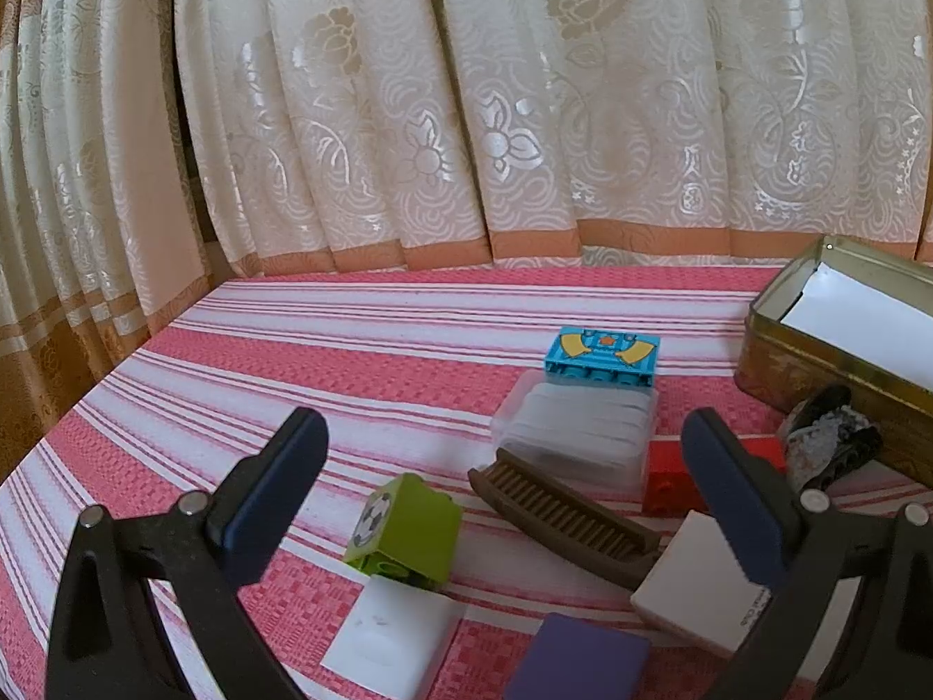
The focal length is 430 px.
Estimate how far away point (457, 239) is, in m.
0.431
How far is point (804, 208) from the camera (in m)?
0.343
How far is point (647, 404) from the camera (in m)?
0.207
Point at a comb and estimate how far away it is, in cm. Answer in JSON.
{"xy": [571, 517], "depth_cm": 15.9}
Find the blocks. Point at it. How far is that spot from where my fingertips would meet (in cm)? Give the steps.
Where the fingertips would meet: pixel (502, 400), depth ≈ 13.1 cm
Blocks: pixel (603, 357), depth ≈ 23.3 cm
Forward = object depth - fingertip depth = 23.3 - 13.1 = 10.2 cm
Right of the fingertips ≈ 5.7 cm
Down from the fingertips ≈ 0.3 cm
Straight-line distance = sqrt(forward^2 + right^2 + down^2) = sqrt(10.2^2 + 5.7^2 + 0.3^2) = 11.7 cm
